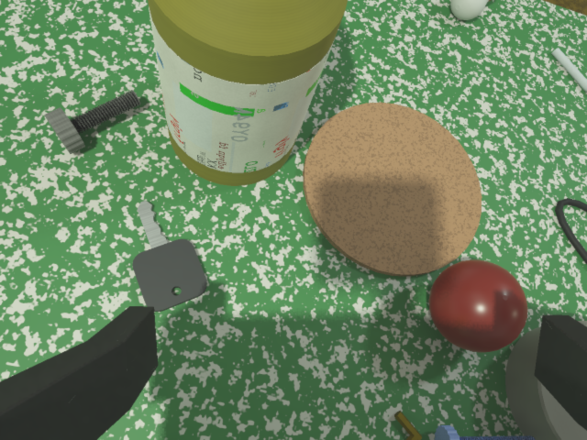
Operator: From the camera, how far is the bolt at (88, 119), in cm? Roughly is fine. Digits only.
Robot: 19
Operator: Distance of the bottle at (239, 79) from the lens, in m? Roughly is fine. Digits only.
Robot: 0.13
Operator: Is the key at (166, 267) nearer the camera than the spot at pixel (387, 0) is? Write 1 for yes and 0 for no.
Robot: 1
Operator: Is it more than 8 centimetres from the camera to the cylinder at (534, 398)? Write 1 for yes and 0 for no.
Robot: 1
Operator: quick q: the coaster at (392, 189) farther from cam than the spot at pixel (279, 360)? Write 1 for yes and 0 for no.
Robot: 1
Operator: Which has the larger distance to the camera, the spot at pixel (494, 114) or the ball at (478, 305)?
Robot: spot at pixel (494, 114)
